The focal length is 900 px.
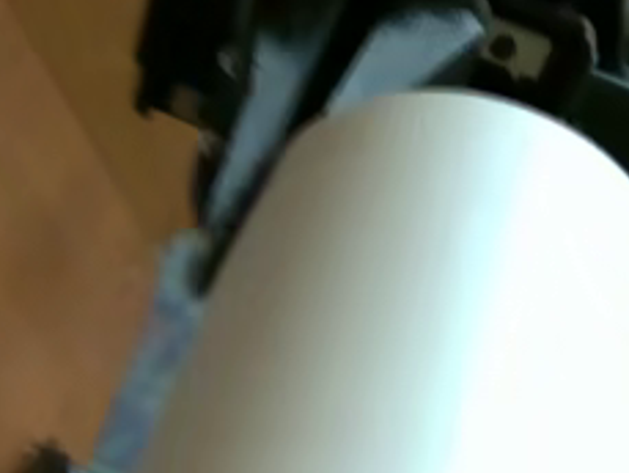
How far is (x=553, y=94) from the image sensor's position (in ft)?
0.666

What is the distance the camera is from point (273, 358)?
0.098 meters

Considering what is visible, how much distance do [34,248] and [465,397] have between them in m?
0.747

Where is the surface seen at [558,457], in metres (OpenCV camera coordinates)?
(0.025, 0.023, 0.095)

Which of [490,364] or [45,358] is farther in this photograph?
[45,358]

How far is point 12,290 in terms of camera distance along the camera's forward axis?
28.91 inches

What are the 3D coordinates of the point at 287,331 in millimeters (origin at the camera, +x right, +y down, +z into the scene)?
(-3, 10, 100)

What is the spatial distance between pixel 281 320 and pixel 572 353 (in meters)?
0.033

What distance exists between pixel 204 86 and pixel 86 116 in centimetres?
81.3

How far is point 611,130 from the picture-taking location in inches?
11.09

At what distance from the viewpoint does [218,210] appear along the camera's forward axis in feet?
0.488

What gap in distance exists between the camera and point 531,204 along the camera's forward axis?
112 mm

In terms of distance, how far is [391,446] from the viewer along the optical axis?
88mm

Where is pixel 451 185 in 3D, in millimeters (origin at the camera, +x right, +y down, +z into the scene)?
(17, -6, 112)

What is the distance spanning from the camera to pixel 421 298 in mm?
101

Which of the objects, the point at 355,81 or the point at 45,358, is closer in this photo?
the point at 355,81

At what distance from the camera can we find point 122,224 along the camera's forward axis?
988 mm

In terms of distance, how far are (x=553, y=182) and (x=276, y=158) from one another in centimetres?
5.6

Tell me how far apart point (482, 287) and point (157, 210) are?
969 millimetres

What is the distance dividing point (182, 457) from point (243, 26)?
102 millimetres

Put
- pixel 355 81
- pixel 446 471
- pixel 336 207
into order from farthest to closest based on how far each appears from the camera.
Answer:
1. pixel 355 81
2. pixel 336 207
3. pixel 446 471

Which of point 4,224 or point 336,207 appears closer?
point 336,207

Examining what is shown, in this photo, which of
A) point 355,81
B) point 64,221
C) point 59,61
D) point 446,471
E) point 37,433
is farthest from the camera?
point 59,61
